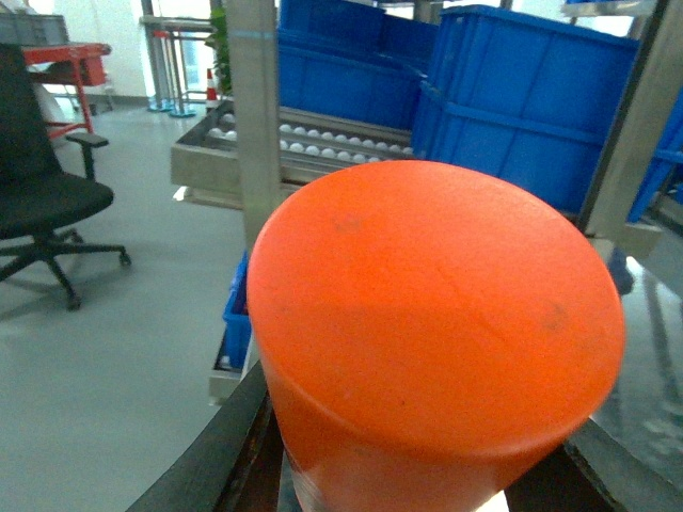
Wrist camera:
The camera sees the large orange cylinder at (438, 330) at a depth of 6.1 cm.
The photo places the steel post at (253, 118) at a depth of 66.2 cm.
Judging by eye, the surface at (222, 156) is 73.9 cm from the camera.
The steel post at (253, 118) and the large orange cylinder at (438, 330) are 66.6 cm apart.
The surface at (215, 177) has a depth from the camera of 75.8 cm.
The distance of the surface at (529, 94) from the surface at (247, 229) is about 55.9 cm.
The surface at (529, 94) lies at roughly 76.2 cm from the camera.
